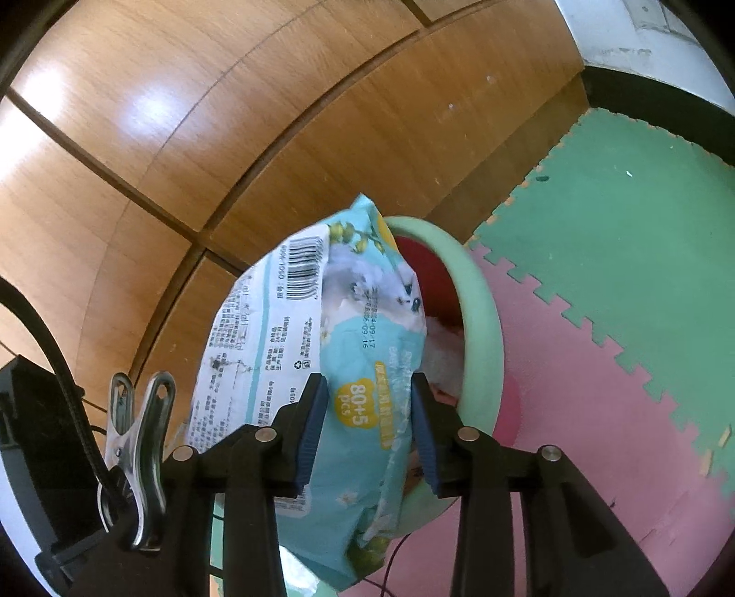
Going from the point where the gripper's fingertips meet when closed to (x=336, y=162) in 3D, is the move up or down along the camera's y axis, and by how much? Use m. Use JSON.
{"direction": "up", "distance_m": 0.202}

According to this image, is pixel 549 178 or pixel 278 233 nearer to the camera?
pixel 278 233

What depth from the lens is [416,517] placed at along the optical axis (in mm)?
109

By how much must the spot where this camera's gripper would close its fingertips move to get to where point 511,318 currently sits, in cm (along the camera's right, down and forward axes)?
(19.5, -2.4, 21.8)

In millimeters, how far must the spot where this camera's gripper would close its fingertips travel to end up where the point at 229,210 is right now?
256

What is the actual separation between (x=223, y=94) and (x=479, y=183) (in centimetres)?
37.7

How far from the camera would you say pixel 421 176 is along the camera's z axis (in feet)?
1.12

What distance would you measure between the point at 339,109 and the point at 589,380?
414mm

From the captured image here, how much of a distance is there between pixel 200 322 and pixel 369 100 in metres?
0.35

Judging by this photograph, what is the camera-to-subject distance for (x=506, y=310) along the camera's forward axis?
1.173 ft

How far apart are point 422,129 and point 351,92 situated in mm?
105

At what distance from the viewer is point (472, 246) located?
1.464 ft

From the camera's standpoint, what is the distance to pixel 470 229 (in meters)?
0.45

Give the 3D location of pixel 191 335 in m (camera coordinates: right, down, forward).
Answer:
(-0.237, 0.037, 0.334)

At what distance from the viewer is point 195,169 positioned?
0.770 feet

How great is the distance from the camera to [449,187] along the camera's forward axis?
0.37 metres

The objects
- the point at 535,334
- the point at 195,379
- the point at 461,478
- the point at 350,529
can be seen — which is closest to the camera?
the point at 461,478

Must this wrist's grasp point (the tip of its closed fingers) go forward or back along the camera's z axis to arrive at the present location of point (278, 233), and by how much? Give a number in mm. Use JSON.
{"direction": "forward", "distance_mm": 184}

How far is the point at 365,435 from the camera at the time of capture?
0.363ft

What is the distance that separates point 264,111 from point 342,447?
30.5 cm

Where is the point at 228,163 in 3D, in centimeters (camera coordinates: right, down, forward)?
(-14.5, -15.4, 24.8)

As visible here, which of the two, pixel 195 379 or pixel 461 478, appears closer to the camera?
pixel 461 478

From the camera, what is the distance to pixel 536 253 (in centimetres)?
36.0

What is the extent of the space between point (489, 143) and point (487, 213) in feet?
0.42

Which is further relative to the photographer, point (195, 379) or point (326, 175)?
point (195, 379)

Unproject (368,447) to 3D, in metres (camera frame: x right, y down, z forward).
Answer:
(0.001, 0.059, 0.110)

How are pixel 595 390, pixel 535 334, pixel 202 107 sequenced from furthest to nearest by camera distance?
1. pixel 535 334
2. pixel 595 390
3. pixel 202 107
